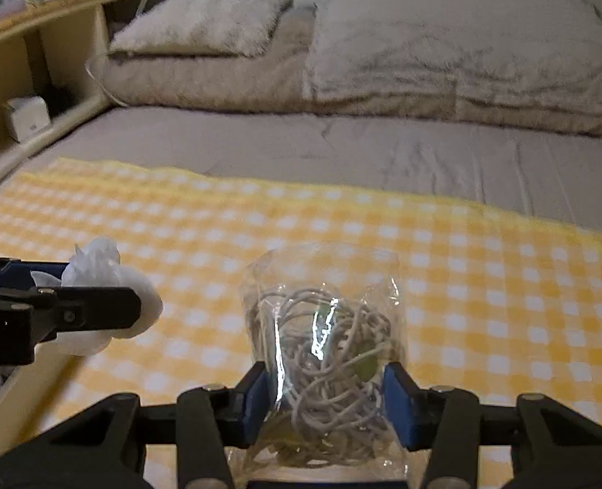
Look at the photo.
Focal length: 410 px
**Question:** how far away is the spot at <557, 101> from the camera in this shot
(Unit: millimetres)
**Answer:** 623

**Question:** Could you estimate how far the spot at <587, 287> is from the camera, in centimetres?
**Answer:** 34.2

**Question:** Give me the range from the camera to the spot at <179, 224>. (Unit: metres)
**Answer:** 0.504

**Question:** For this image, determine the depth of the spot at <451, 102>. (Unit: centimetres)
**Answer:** 68.9

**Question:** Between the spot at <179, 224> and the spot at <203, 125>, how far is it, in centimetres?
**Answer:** 33.7

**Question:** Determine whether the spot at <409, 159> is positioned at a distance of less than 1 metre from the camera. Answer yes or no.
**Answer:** Yes

